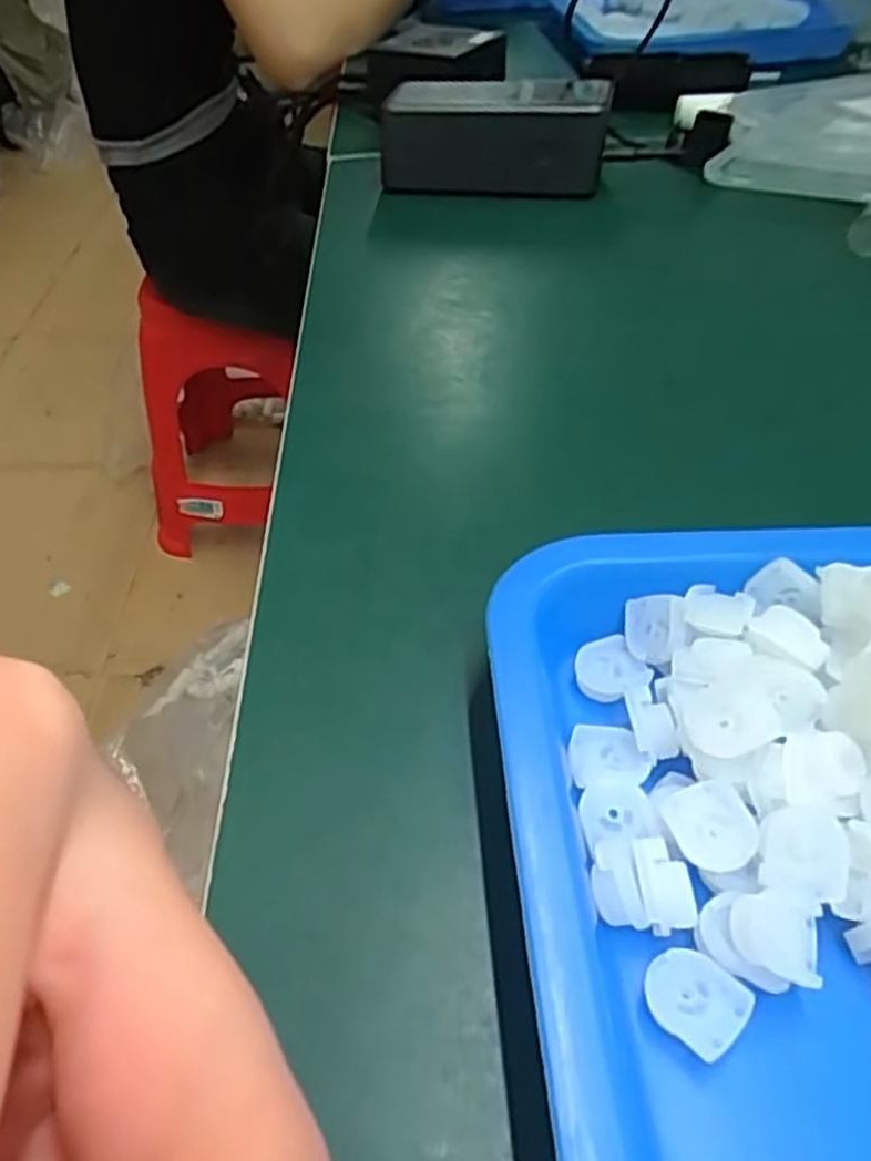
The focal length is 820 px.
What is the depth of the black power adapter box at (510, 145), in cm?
50.5
